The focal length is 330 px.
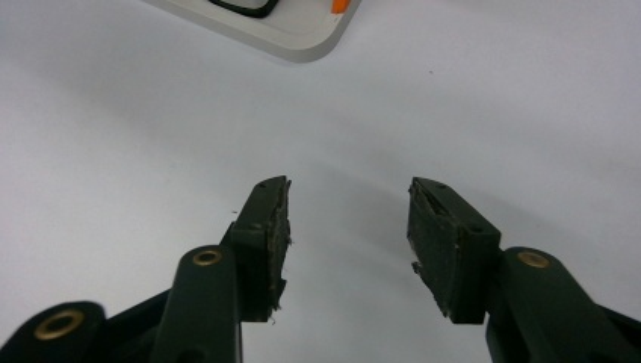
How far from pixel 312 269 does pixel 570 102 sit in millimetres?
156

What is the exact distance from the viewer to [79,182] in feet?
0.61

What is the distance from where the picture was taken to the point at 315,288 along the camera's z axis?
16.0 cm

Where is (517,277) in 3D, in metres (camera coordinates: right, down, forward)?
(0.039, 0.019, 0.064)

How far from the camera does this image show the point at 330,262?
0.16 metres

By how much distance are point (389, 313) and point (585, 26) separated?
182 mm

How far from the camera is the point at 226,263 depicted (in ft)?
0.22

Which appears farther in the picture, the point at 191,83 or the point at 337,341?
the point at 191,83

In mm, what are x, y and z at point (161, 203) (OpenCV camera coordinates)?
(-86, 12, 178)

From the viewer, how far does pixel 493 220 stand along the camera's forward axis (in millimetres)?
158

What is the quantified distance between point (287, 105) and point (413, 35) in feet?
0.26

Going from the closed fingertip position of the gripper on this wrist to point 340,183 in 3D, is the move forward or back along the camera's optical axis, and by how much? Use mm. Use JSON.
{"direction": "forward", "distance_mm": 58}

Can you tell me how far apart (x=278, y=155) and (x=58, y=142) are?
0.14 meters

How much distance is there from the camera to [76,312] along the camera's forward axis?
0.189 feet

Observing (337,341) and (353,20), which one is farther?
(353,20)

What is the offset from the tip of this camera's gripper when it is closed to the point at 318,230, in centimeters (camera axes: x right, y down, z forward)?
(-1.0, 1.8, 5.4)

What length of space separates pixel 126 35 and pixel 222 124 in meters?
0.09

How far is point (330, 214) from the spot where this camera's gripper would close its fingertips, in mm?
56

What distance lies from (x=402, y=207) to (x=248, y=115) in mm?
97

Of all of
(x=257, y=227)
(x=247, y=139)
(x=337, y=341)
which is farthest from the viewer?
(x=247, y=139)

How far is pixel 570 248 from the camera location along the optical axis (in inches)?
5.99

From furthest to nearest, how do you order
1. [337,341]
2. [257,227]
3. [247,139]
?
1. [247,139]
2. [337,341]
3. [257,227]

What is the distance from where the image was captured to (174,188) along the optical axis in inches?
7.06

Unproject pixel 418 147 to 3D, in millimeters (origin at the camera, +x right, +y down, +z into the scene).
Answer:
(51, -17, 170)

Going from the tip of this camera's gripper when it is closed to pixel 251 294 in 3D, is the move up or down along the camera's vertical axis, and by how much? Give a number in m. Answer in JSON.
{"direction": "down", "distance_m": 0.019}

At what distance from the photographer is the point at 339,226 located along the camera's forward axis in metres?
0.17
